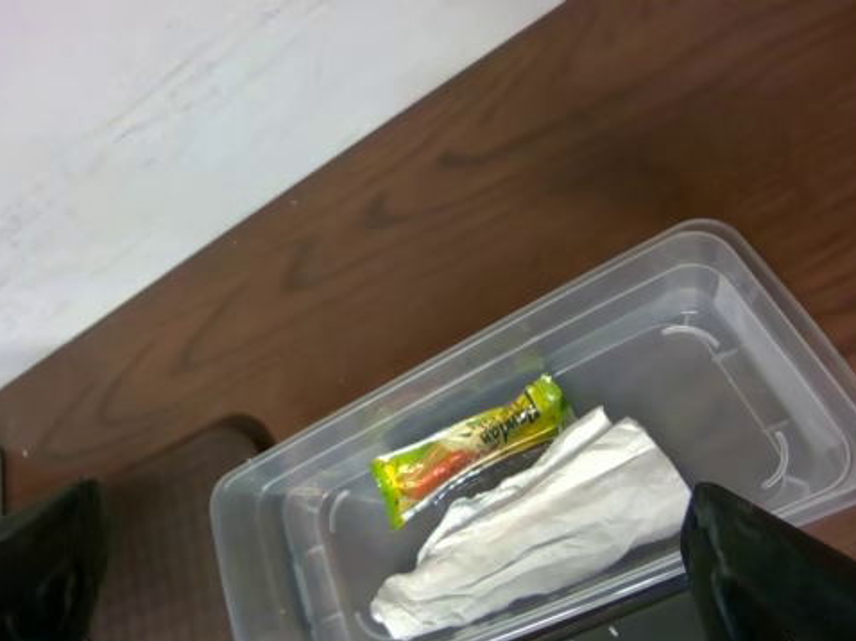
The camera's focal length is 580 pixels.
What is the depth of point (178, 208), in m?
0.522
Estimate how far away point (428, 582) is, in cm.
34.7
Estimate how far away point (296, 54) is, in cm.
43.1
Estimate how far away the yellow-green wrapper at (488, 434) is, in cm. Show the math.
Actual span ≈ 13.1 cm
Edge pixels: (383, 495), (561, 392)
Apparent span = √((561 - 383)² + (495 - 392)²) = 206 px
Distance = focal length × actual span / apparent span = 580 × 13.1 / 206 = 36.9 cm
